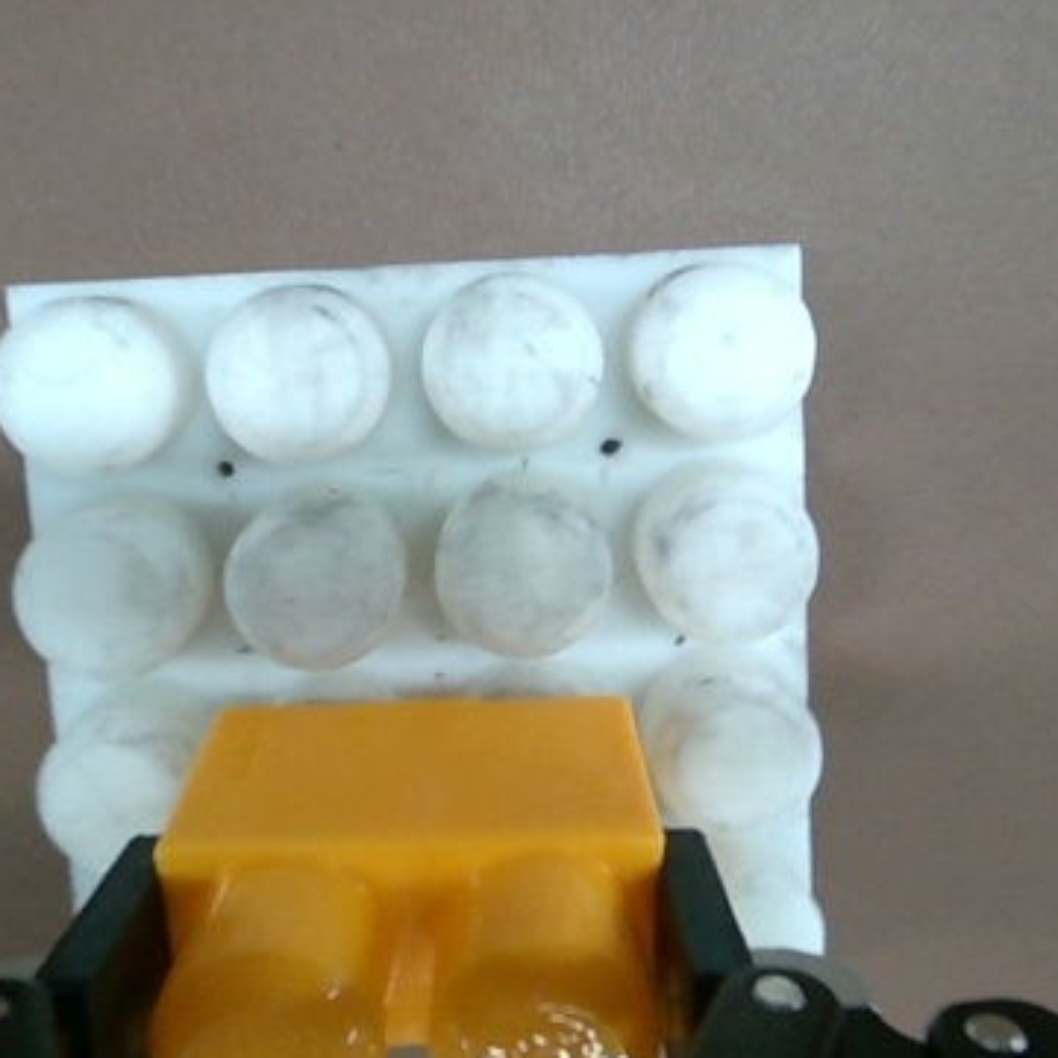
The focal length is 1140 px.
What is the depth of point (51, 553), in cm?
17.2
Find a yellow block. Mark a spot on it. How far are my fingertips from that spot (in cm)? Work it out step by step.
Where the fingertips would meet: pixel (419, 881), depth: about 16.4 cm
Yellow block: pixel (386, 871), depth: about 13.8 cm
Forward = object depth - fingertip depth = 13.8 - 16.4 = -2.6 cm
Right of the fingertips: about -0.2 cm
Down from the fingertips: about -1.1 cm
Straight-line distance = sqrt(forward^2 + right^2 + down^2) = sqrt((-2.6)^2 + (-0.2)^2 + (-1.1)^2) = 2.8 cm
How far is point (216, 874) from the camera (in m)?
0.14
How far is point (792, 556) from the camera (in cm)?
17.3
